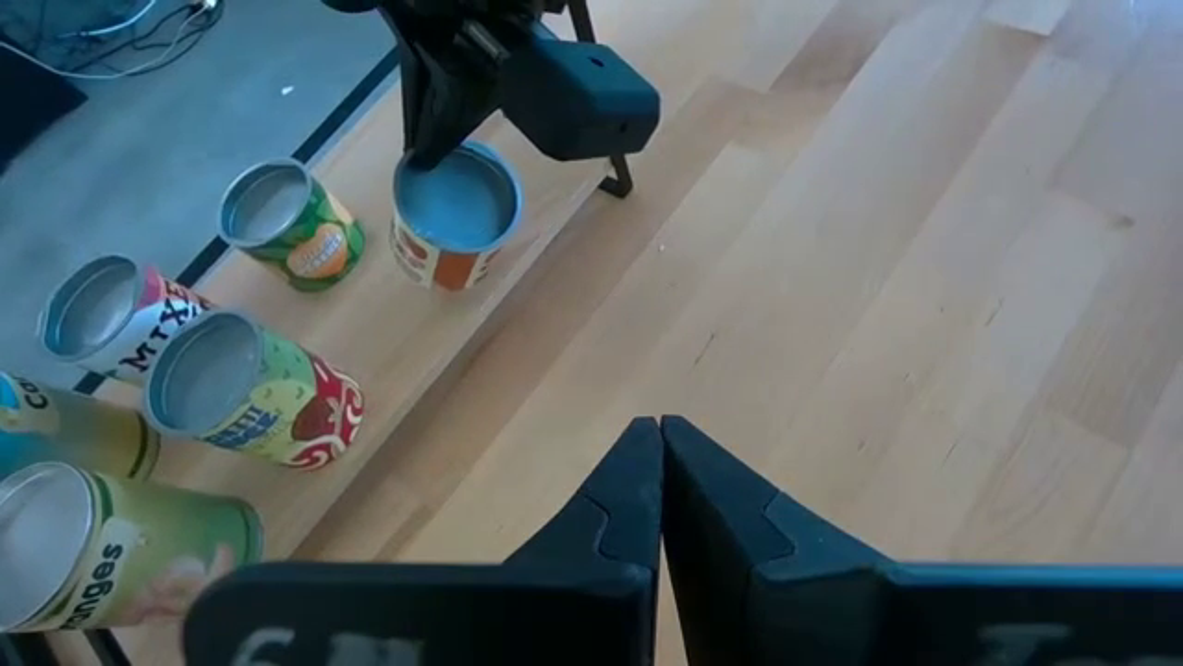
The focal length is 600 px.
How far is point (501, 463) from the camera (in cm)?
36.9
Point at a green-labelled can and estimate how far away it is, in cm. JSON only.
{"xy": [117, 544], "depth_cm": 25.6}
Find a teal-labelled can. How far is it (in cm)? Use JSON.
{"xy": [63, 426], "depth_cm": 32.4}
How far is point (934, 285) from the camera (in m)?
0.352
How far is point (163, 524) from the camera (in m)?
0.278
